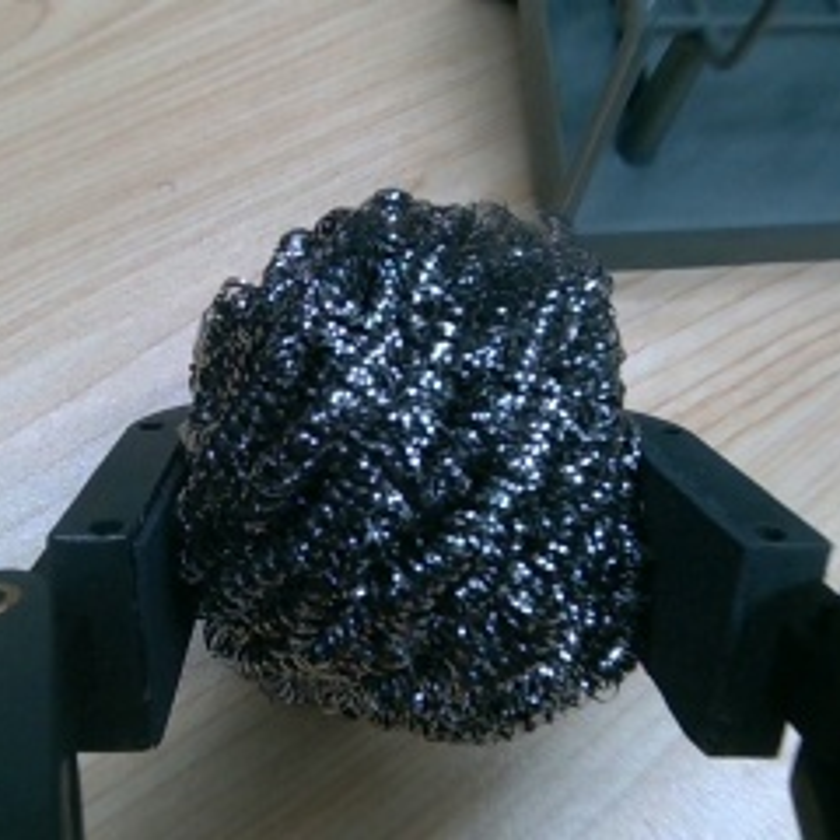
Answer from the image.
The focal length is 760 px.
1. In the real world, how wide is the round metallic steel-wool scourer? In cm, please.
4.7 centimeters.
